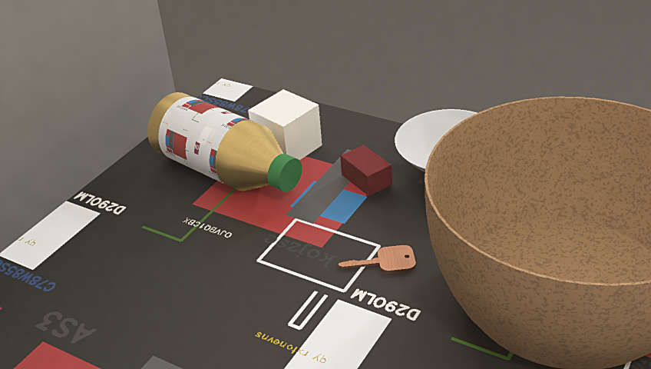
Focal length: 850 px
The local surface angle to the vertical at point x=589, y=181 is 19 degrees.
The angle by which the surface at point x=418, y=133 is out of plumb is 44 degrees.
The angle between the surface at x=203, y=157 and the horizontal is 76 degrees.
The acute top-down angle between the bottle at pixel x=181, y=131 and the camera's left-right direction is 39 degrees.
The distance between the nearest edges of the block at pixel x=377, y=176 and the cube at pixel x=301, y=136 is 5 centimetres.
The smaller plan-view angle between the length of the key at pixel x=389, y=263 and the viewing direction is 88 degrees.
